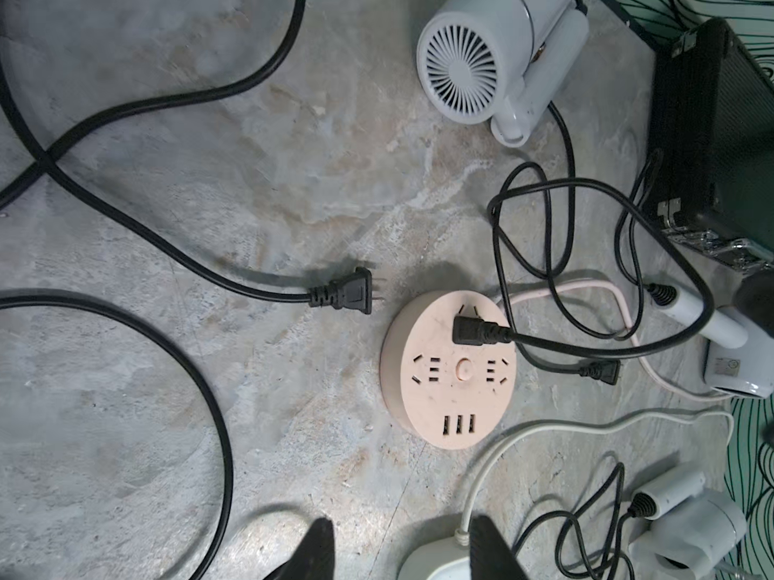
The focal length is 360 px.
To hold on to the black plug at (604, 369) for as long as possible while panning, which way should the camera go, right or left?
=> right
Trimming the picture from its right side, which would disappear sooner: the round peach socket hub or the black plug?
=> the black plug
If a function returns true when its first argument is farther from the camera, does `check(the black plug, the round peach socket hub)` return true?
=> yes
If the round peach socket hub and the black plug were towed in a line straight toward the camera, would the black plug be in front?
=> no
